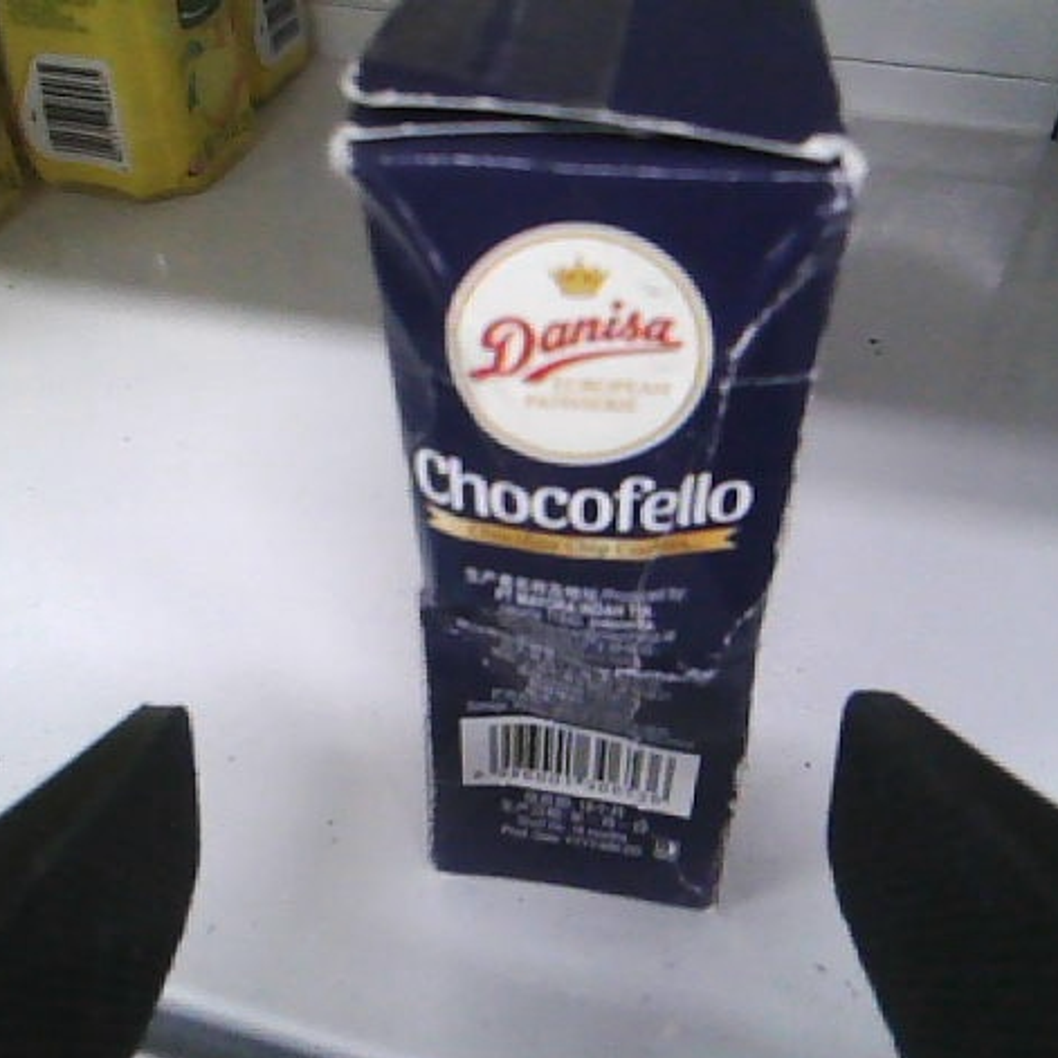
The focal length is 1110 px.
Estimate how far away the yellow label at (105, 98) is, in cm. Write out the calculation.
Actual size ≈ 6.8 cm
Endpoints: (16, 98), (250, 98)
Size in pixels = 250 - 16 = 234 px
Distance = focal length × actual size / size in pixels = 1110 × 6.8 / 234 = 32.3 cm
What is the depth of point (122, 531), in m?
0.230
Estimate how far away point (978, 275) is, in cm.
30.8
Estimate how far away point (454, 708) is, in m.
0.142
